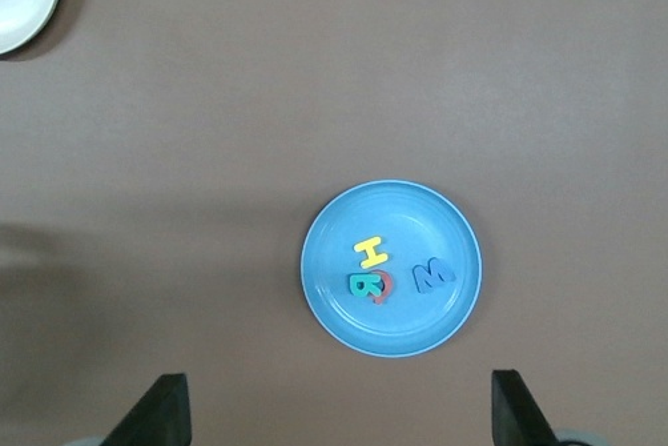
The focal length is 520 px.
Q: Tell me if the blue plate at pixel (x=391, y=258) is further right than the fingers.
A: yep
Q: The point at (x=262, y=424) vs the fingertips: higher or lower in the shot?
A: lower
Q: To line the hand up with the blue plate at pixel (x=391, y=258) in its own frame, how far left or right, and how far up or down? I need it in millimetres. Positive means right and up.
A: (33, -64)
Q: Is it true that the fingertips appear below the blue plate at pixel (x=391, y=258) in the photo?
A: yep
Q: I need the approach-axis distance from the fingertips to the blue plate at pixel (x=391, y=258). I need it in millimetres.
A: 410
